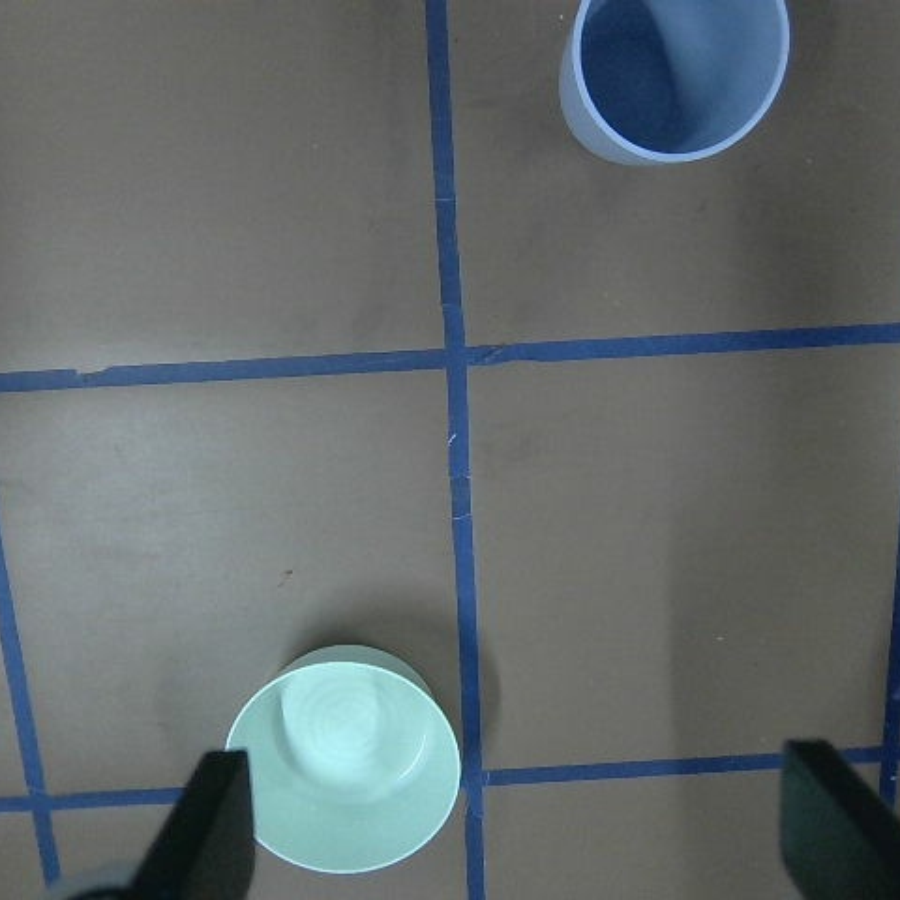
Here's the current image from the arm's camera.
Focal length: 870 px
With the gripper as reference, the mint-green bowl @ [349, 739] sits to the left.
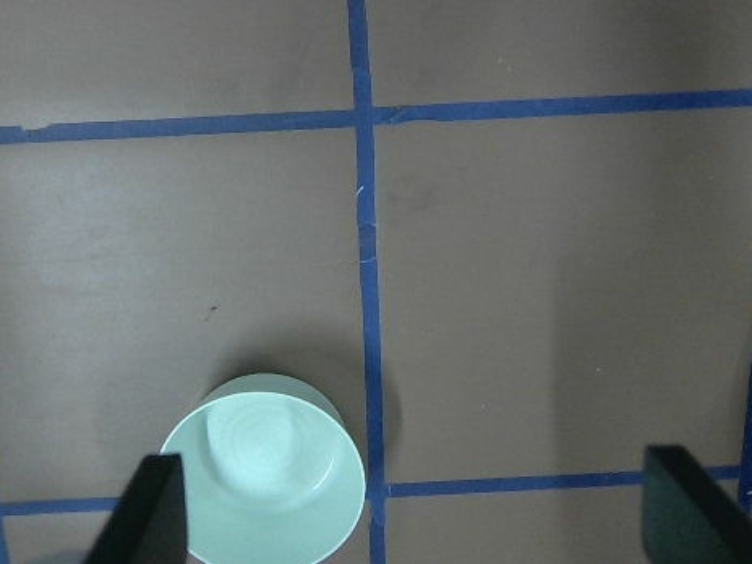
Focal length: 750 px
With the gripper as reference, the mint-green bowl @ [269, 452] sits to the left.
